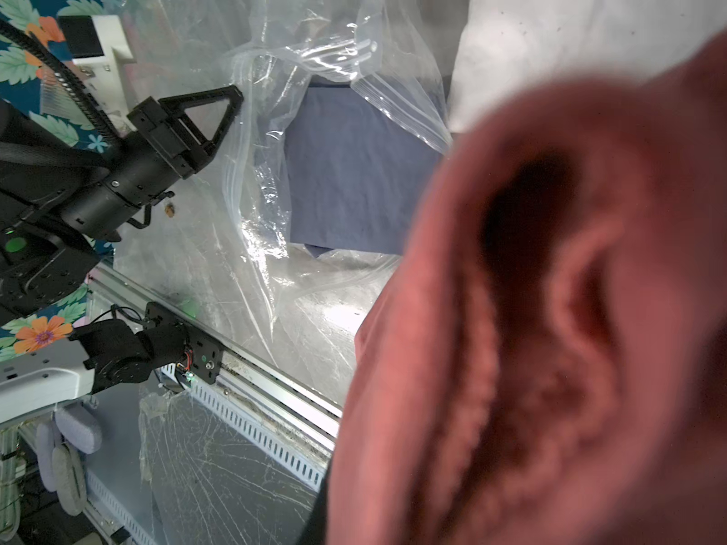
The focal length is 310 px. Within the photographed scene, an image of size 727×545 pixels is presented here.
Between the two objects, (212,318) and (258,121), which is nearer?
(258,121)

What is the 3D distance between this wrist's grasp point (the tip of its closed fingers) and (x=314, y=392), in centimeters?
35.5

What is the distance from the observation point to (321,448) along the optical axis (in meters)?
0.418

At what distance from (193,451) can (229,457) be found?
0.088 m

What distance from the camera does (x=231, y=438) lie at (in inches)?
19.23

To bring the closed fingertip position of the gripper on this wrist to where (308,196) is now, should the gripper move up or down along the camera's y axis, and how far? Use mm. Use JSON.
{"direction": "up", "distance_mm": 133}

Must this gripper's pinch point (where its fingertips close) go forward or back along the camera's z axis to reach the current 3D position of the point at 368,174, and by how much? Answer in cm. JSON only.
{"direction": "forward", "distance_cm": 23.7}

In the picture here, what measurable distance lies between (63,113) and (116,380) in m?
0.488

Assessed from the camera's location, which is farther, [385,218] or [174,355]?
[174,355]

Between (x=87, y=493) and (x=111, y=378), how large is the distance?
0.531 m

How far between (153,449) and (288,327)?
1.321 feet

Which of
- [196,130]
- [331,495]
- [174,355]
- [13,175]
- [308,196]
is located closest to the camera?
[331,495]

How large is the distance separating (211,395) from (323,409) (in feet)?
0.704

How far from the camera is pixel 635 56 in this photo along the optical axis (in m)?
0.249

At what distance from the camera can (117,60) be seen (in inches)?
10.52

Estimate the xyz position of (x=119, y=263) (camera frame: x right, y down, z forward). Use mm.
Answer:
(-494, -17, 601)

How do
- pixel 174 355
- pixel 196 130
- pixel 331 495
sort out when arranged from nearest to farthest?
pixel 331 495 < pixel 196 130 < pixel 174 355

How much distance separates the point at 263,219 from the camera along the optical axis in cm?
32.8

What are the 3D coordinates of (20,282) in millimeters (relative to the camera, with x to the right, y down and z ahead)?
(-293, 8, 252)

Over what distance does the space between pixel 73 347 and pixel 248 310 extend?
217 mm

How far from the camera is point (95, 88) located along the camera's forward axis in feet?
0.875

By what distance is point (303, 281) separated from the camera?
42.3 cm

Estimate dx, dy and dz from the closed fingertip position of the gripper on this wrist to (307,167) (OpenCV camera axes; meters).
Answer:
(-0.064, -0.164, 0.259)

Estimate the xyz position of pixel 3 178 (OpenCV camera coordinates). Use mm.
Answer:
(-263, -64, 214)

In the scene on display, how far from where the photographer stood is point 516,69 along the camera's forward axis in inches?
11.25

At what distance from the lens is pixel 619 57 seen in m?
0.252
